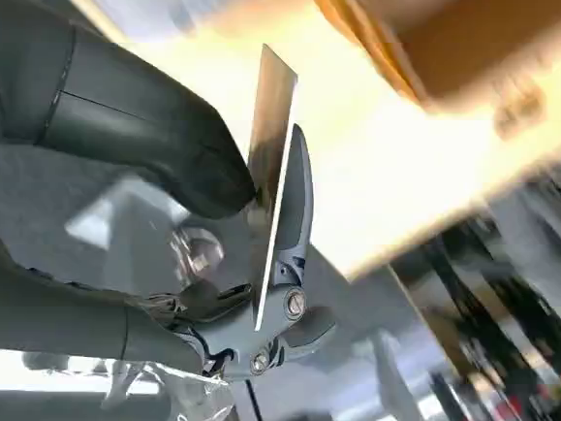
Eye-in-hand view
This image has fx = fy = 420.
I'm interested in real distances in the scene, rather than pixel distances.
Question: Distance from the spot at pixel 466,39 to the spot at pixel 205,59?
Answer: 16.0 cm.

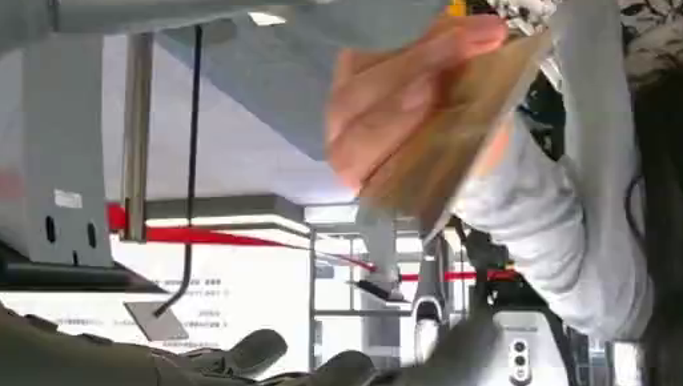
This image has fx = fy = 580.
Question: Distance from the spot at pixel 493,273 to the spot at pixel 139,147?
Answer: 114.8 cm.

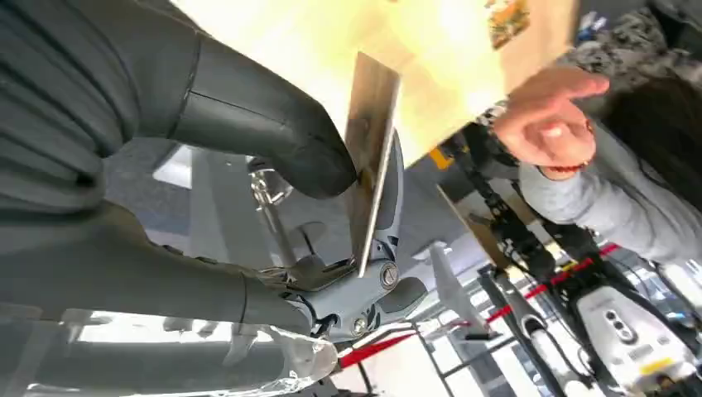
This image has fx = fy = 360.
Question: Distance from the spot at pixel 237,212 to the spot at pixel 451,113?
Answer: 87.6 cm.

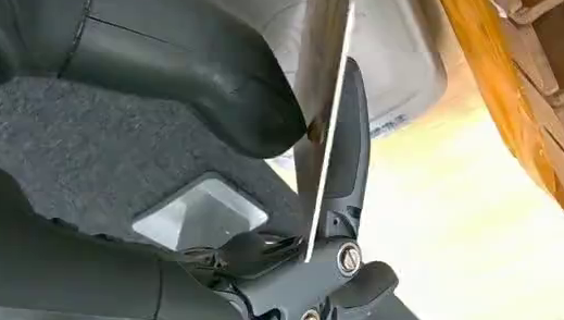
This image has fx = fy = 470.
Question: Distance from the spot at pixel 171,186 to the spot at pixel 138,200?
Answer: 11.4 cm.

